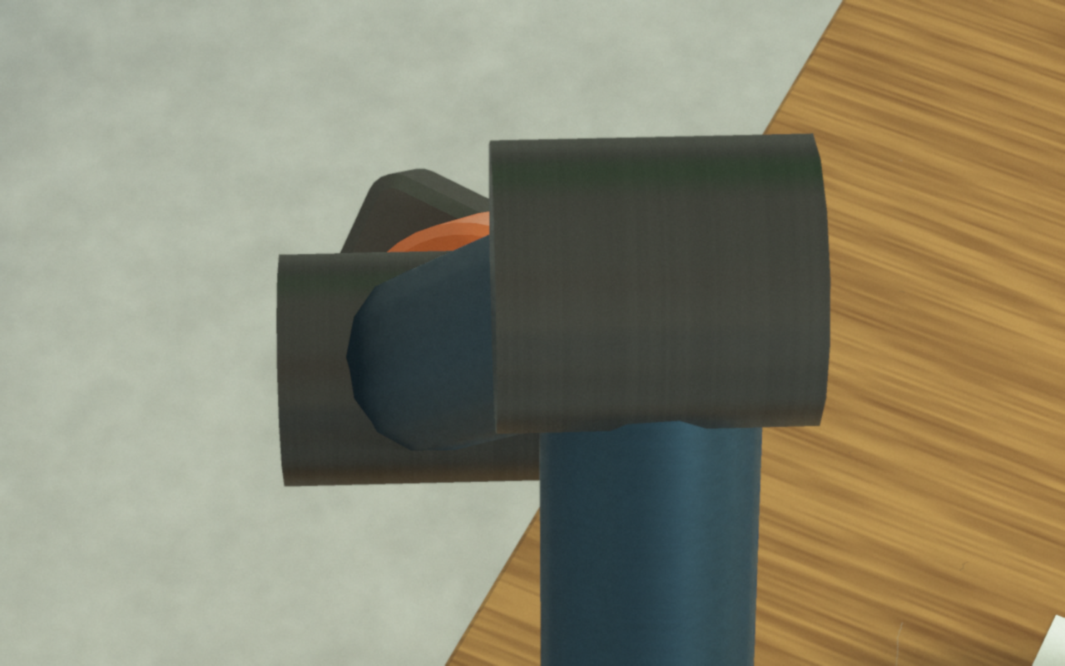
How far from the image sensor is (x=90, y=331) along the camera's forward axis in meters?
2.39

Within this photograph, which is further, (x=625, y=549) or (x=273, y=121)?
(x=273, y=121)

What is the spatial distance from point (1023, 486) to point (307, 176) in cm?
139.9

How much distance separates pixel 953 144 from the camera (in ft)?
4.09

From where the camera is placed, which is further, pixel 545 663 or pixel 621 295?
pixel 545 663

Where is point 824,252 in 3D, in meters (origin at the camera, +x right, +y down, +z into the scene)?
(0.054, -0.015, 0.601)

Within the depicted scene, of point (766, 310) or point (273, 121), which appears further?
point (273, 121)

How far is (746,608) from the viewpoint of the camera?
65.4 centimetres

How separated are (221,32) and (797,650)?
5.122 feet

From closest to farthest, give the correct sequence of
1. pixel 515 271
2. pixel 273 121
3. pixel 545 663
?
pixel 515 271 < pixel 545 663 < pixel 273 121

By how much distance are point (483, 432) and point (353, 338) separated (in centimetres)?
5.8

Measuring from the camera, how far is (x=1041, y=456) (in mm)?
1153

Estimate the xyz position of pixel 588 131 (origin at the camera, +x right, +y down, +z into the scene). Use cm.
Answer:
(4.4, -15.6, 252.1)

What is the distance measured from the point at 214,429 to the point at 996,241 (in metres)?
1.19

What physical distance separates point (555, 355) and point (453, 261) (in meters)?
0.10

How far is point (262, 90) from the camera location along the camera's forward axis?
2.55 m

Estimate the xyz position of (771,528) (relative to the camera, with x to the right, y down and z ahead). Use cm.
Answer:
(8.3, 6.8, 113.2)

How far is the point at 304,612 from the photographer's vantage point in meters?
2.23

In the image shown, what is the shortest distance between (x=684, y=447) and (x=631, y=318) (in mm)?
34

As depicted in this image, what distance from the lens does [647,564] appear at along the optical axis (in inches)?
24.99

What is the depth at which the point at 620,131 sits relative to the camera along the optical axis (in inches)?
99.27

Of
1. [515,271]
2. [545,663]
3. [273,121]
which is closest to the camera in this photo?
[515,271]

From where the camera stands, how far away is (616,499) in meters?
0.63
